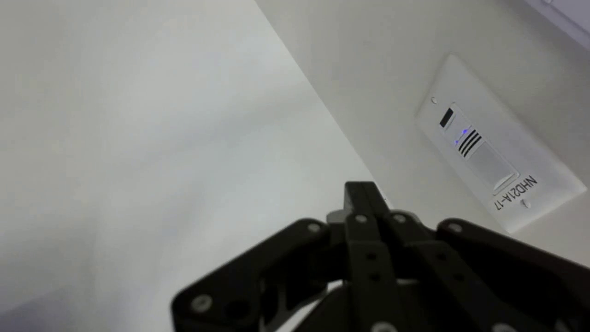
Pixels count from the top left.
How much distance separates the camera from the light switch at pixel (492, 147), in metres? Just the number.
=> 0.226
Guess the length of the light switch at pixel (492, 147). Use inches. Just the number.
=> 4.5
